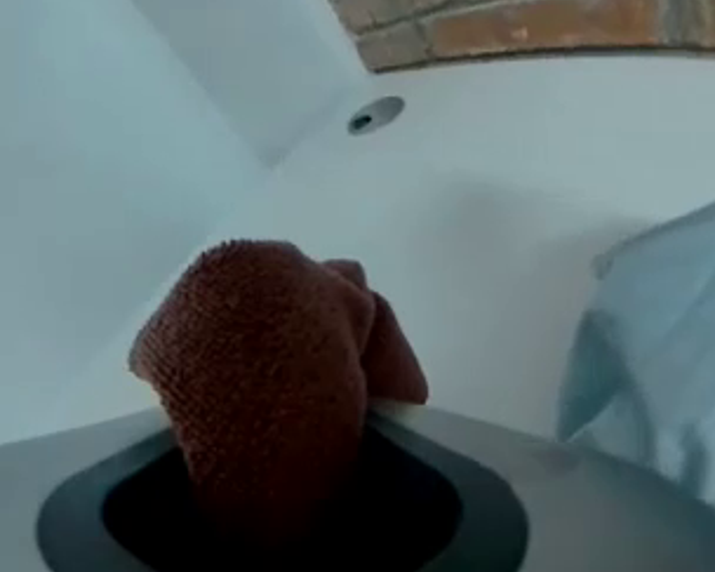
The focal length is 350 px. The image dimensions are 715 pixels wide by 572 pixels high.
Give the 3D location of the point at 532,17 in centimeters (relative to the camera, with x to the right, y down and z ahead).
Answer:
(17.0, -22.9, 25.9)

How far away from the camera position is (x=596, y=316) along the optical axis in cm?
16.6

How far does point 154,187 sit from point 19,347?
25.2 centimetres

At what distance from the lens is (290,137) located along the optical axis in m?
0.421

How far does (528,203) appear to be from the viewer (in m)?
0.219

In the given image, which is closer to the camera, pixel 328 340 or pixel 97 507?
pixel 97 507

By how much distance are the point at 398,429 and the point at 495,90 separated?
32.0 centimetres

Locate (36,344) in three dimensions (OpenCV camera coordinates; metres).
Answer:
(-0.364, 0.085, 0.315)

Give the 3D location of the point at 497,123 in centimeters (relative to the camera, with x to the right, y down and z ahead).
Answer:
(11.9, -12.8, 27.2)

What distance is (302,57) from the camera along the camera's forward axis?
0.388 metres

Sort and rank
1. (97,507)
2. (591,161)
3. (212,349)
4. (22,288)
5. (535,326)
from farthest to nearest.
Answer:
(22,288)
(591,161)
(535,326)
(212,349)
(97,507)

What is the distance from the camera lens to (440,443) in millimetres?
77

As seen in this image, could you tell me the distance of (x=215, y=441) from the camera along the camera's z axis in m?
0.067

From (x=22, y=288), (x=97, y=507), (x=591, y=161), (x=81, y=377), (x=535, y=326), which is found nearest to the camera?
(x=97, y=507)

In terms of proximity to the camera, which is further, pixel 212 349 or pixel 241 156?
pixel 241 156

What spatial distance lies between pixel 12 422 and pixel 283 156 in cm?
49.8

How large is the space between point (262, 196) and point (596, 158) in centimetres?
31.2

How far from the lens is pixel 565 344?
6.58 inches

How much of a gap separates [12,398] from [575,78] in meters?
0.685

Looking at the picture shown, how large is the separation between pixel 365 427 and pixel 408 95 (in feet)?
1.220

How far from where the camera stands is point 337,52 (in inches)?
16.27

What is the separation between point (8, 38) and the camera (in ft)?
0.612
